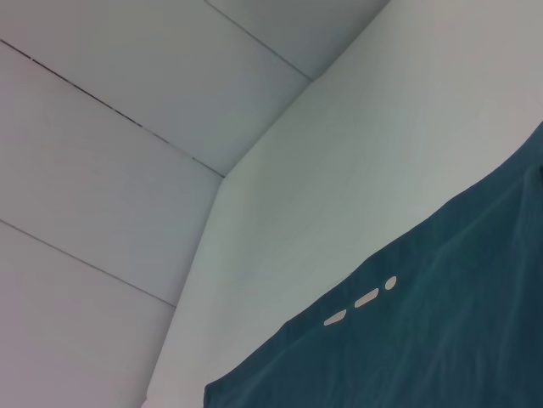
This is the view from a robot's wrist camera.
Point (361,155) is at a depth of 67.2 centimetres.
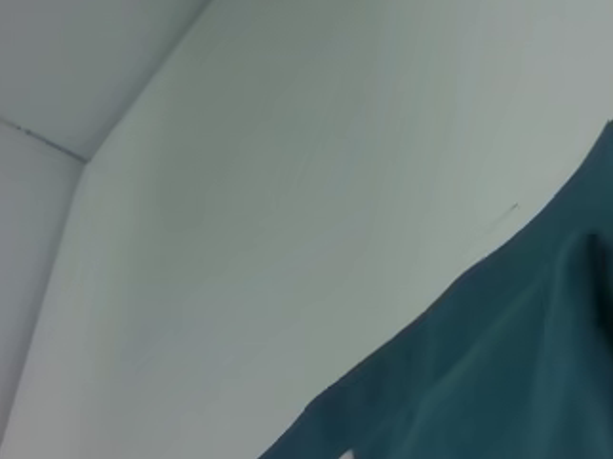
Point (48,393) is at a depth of 102.8 centimetres.
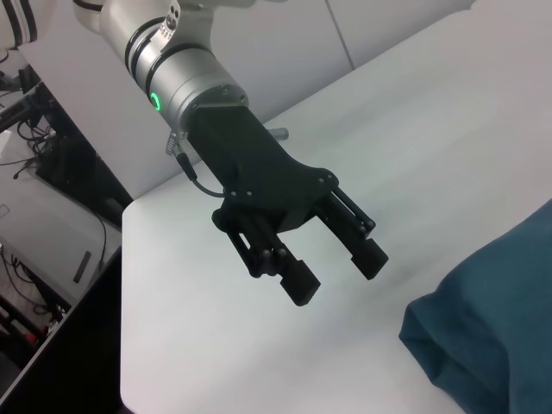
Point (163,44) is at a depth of 36.5 centimetres.
